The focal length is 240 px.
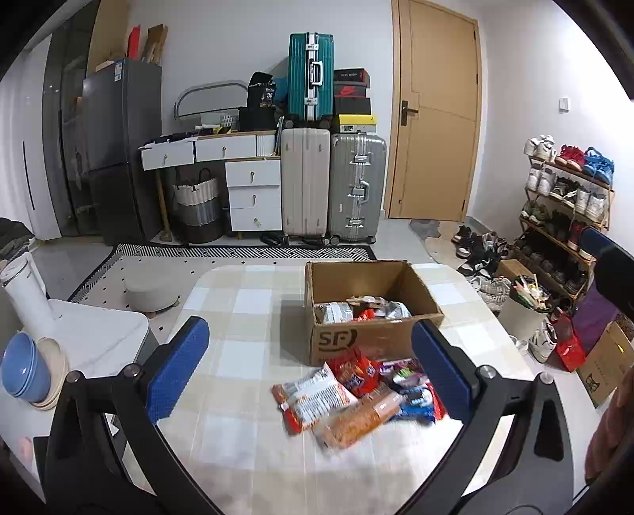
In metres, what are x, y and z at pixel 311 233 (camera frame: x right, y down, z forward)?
(0.004, -0.121, 1.609)

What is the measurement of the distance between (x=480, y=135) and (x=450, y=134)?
1.331ft

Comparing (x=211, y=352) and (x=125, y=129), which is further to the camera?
(x=125, y=129)

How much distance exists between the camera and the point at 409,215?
2.145 meters

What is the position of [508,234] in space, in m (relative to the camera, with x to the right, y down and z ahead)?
(1.718, -0.151, 1.635)

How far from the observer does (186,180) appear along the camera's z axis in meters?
1.501

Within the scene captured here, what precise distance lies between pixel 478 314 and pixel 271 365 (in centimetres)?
44.5

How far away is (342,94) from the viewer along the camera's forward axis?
1.340 meters

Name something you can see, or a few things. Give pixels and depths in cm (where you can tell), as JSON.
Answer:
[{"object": "bin", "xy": [526, 305]}, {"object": "red bag", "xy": [355, 374], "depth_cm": 30.4}, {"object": "orange pack", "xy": [356, 422], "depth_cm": 23.9}, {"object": "white appliance", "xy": [24, 293]}, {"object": "white-and-red bag", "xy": [314, 396], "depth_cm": 27.6}, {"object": "checked table", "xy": [237, 317], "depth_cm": 44.5}]

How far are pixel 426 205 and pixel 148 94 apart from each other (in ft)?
8.331

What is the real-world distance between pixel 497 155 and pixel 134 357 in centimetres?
272.4

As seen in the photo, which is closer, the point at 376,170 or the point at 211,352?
the point at 211,352

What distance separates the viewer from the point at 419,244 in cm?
172.3

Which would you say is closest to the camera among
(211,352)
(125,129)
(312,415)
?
(312,415)

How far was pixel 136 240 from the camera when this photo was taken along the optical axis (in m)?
1.488

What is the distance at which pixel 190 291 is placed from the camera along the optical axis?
1156 millimetres

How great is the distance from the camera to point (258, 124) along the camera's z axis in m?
1.309

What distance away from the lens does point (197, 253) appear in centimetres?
148.7
